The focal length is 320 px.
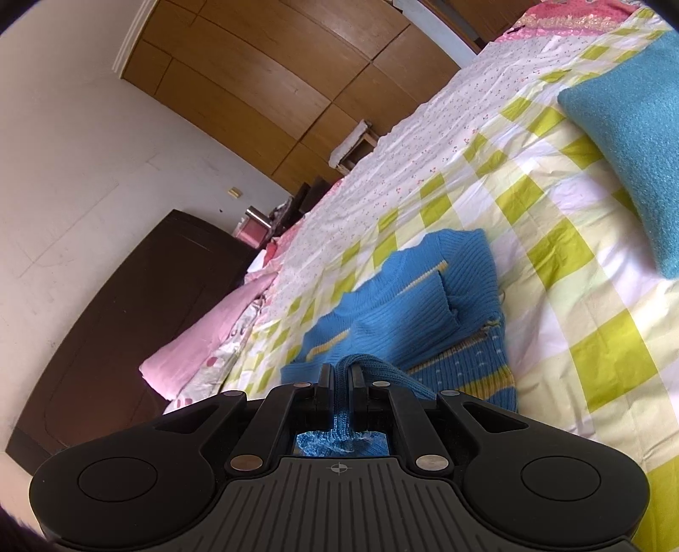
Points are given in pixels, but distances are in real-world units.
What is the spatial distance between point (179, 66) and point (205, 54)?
26.6 cm

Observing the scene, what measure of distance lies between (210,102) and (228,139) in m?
0.365

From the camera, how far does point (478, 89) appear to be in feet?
2.012

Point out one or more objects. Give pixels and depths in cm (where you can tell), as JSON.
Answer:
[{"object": "bedspread", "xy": [572, 254], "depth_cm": 21.3}, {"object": "teal folded cloth", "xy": [637, 136]}]

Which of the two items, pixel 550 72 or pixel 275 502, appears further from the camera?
pixel 550 72

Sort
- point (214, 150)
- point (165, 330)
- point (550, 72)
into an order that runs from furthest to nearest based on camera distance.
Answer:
point (214, 150)
point (165, 330)
point (550, 72)

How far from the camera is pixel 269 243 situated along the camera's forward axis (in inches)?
65.25

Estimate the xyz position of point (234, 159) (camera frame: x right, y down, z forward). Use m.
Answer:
(-0.865, -1.087, 2.327)

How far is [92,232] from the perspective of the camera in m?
1.252

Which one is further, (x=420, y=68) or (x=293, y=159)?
(x=293, y=159)

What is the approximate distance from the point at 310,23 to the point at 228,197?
139.3 centimetres

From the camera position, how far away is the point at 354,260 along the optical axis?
62.3 cm

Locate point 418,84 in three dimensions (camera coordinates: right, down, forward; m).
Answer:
(0.538, -1.428, 1.791)

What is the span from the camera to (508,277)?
0.273m

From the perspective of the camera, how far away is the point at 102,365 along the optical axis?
3.130 ft

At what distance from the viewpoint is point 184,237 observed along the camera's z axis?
1528 mm

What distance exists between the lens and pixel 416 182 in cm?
60.8

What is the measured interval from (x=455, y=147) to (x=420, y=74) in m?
1.728
